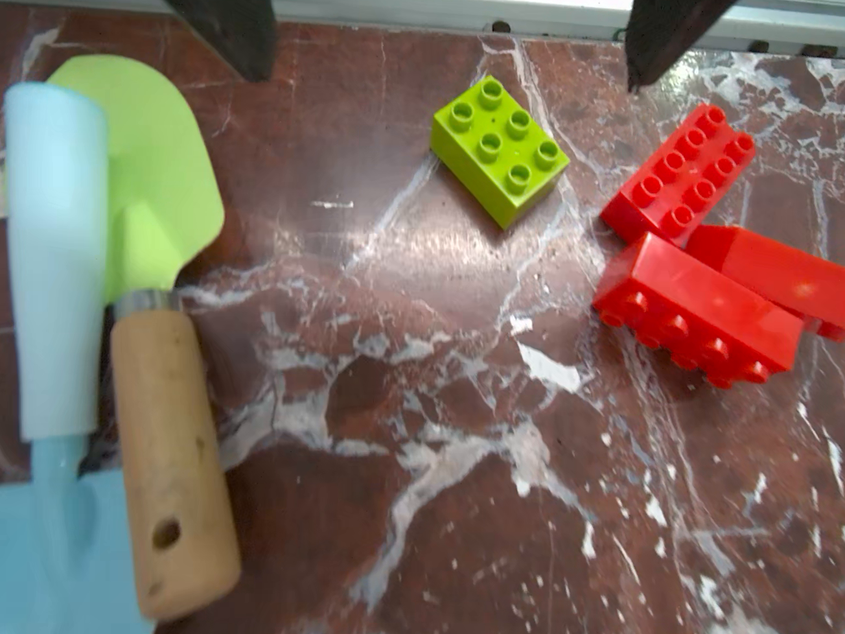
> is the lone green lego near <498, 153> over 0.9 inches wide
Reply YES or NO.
YES
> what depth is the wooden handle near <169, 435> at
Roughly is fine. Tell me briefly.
Around 5 inches.
